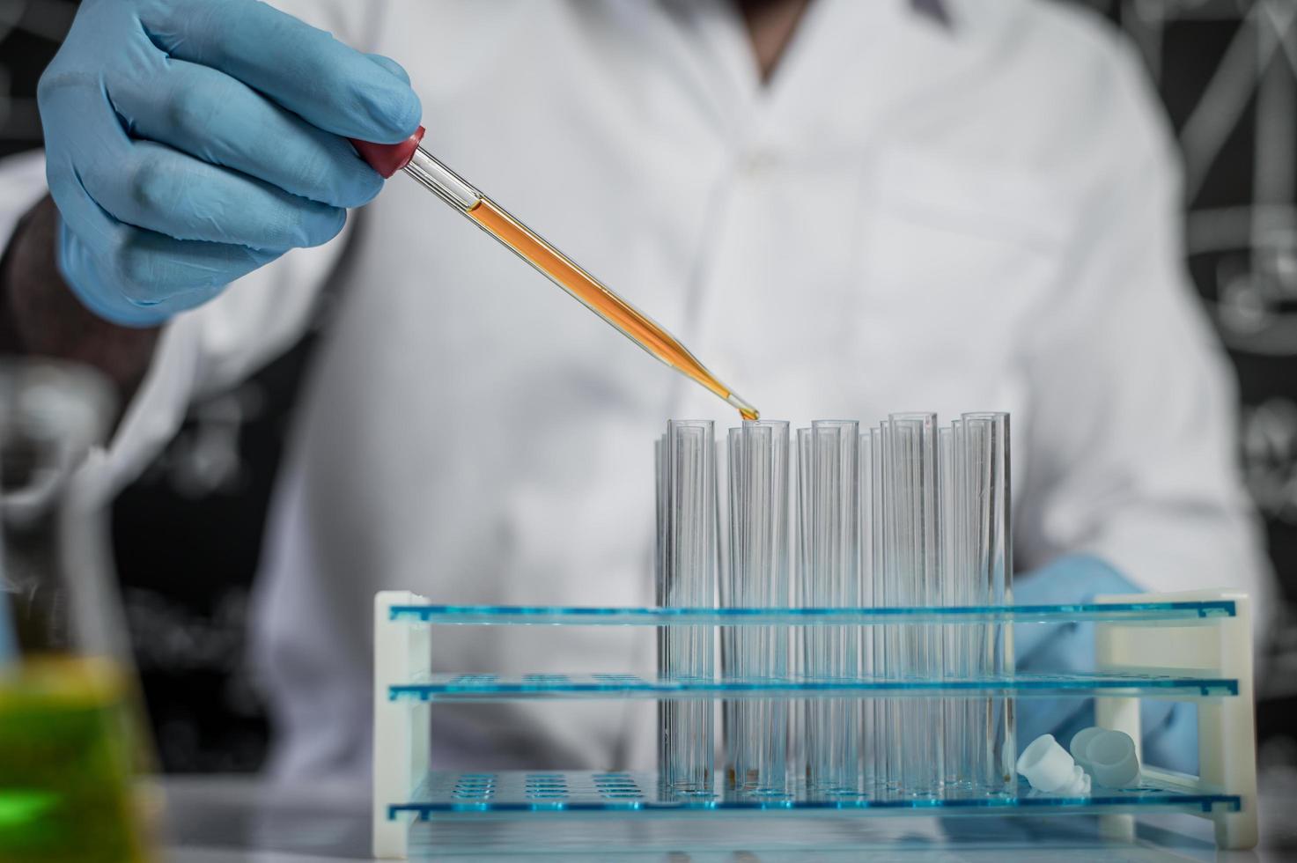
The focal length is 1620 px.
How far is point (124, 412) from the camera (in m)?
0.639
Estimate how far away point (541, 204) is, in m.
0.710
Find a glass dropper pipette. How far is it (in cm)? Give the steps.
Location: (542, 259)
Edge pixels: (351, 142), (756, 414)
Size in pixels = √((756 - 351)² + (414 - 142)²) = 488 px
Real size ≈ 14.8 cm
Depth = focal length · real size / size in pixels = 1620 · 14.8 / 488 = 49.1 cm
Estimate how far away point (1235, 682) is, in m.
0.459
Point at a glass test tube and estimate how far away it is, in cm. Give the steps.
Location: (918, 591)
Edge pixels: (913, 414), (924, 796)
Size in pixels = √((924 - 913)² + (796 - 414)²) = 382 px
Real size ≈ 11.3 cm
Depth = focal length · real size / size in pixels = 1620 · 11.3 / 382 = 47.9 cm
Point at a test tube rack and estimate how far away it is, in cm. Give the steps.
Location: (658, 816)
Edge pixels: (379, 752), (1248, 700)
Size in pixels = √((1248 - 379)² + (752 - 700)²) = 871 px
Real size ≈ 24.7 cm
Depth = focal length · real size / size in pixels = 1620 · 24.7 / 871 = 45.9 cm
